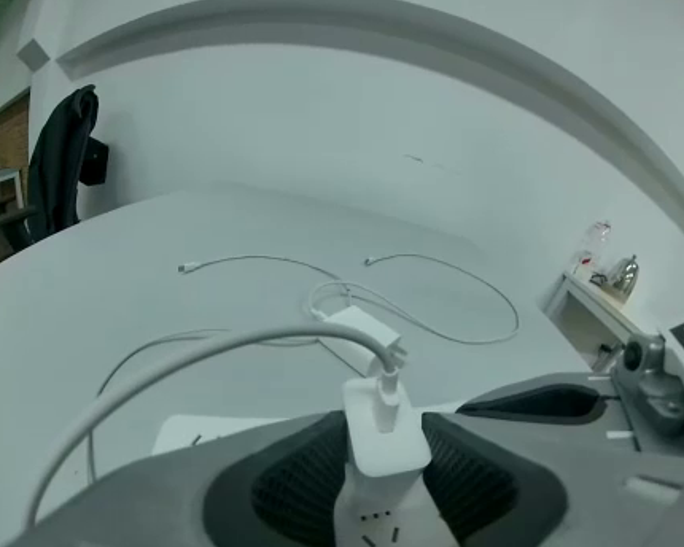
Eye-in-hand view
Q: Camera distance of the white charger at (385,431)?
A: Roughly 0.085 m.
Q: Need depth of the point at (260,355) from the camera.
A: Roughly 0.213 m.
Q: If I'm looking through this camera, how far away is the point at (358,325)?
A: Roughly 0.231 m.
